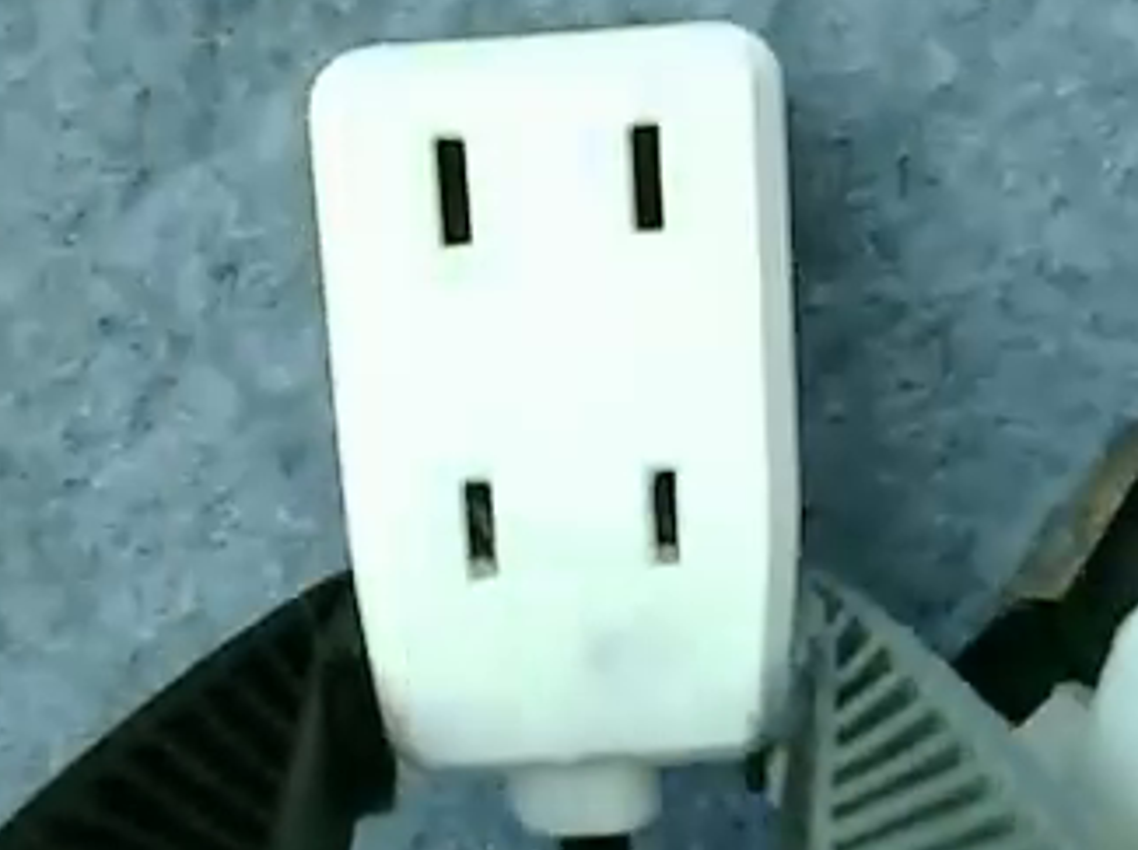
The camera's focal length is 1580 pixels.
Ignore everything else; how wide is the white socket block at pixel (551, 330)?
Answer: Looks like 1.3 inches.
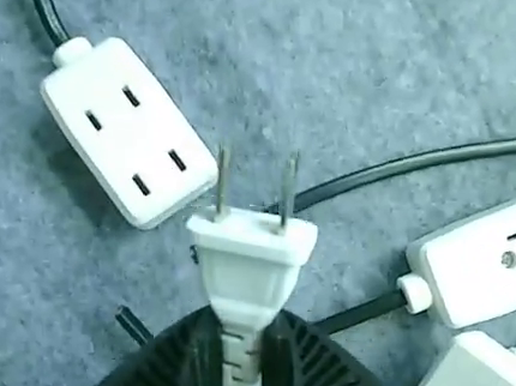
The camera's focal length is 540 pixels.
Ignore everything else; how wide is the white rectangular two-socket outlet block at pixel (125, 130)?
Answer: Looks like 1.2 inches.
